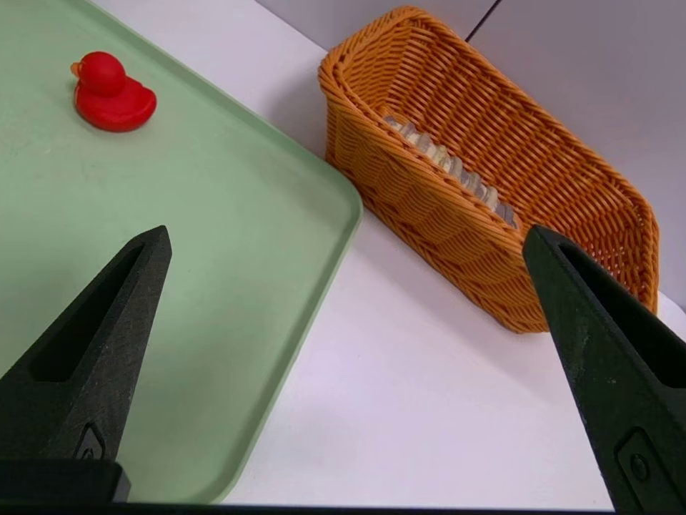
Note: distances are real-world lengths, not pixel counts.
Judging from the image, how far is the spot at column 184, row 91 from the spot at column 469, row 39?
0.260 m.
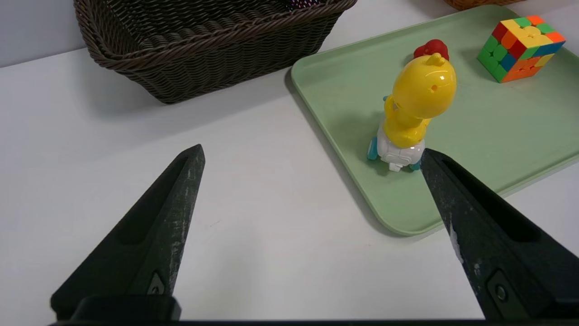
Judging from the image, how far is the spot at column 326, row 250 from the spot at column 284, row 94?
0.205 m.
